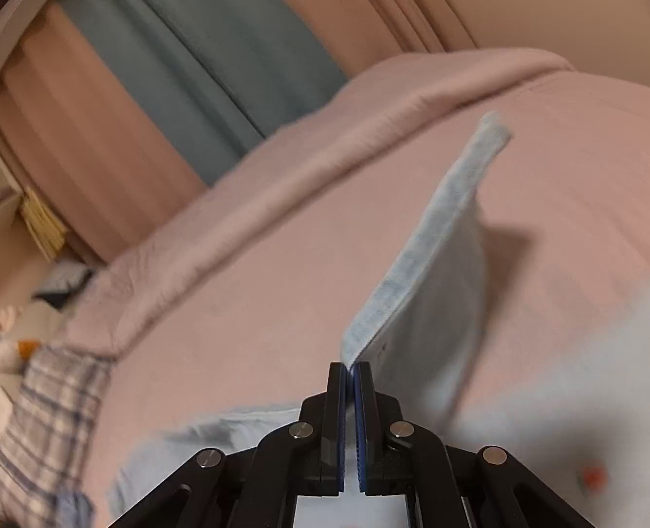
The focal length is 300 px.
The depth of the spot at 299,447 is 6.9 cm.
The spot at 241,345 appears at a camera distance of 37.8 cm.
Between the spot at 187,221 and the spot at 528,267, the more distant from the lens is the spot at 187,221.
In this image, the depth of the spot at 302,77 is roughly 113.2 cm.
The z-distance from the camera to the spot at 394,183 is 44.3 cm.
distance from the spot at 168,367 to the spot at 394,183 is roughly 51.0 cm
